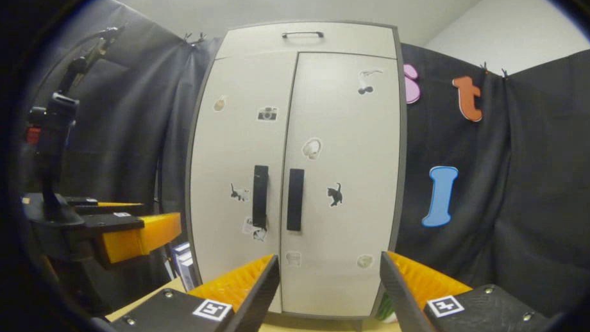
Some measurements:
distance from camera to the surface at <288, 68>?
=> Depth: 18.4 inches.
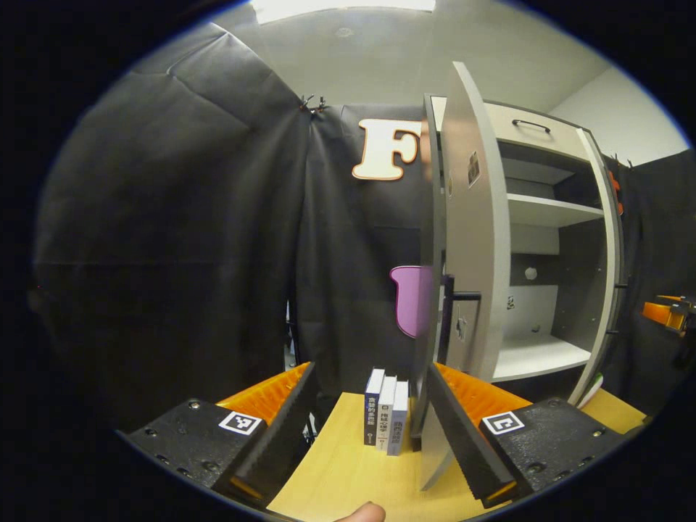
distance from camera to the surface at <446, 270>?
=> Depth: 14.2 inches.
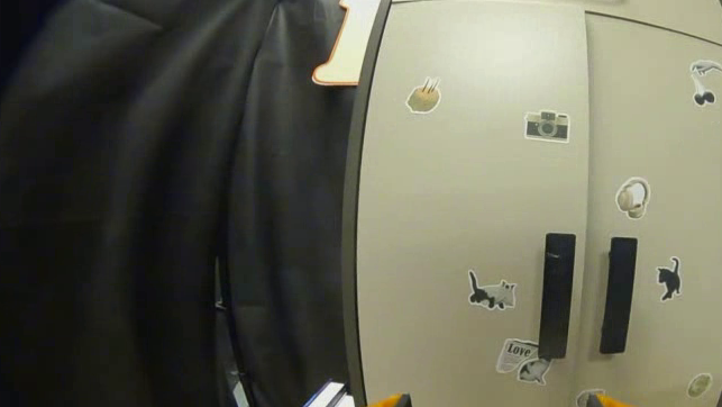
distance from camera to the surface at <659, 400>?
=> Depth: 9.8 inches.
